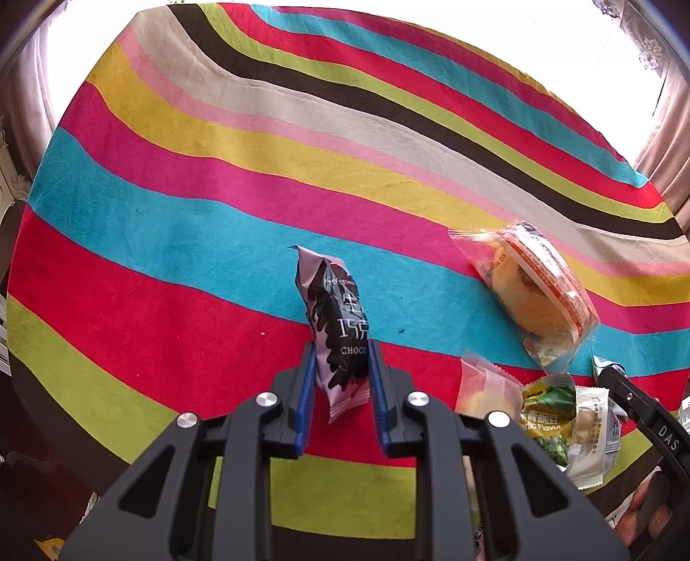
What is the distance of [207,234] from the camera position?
161mm

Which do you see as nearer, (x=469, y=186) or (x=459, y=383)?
(x=459, y=383)

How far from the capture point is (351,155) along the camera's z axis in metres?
0.221

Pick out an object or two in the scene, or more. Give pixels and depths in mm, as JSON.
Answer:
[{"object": "pink-and-black chocolate packet", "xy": [334, 319], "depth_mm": 112}, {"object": "striped tablecloth", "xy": [216, 242], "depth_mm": 160}, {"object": "green pea packet", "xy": [548, 414], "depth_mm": 97}]

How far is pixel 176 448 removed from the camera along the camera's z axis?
0.050m

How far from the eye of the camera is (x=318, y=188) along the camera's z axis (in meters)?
0.198

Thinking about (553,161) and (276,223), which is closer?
(276,223)

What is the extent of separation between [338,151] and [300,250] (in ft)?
0.456

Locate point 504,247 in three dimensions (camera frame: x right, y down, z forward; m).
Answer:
(0.106, -0.024, 0.152)

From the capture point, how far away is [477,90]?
0.991 feet

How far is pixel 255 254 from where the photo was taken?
0.528ft

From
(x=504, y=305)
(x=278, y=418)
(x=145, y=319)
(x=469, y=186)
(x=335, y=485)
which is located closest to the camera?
(x=278, y=418)

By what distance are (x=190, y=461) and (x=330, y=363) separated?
69 mm

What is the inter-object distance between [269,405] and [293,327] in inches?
2.79

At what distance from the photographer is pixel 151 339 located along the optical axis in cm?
12.0

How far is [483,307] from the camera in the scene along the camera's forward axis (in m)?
0.170

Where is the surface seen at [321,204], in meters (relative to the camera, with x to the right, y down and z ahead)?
(-0.016, -0.059, 0.191)

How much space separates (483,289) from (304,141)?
0.197m
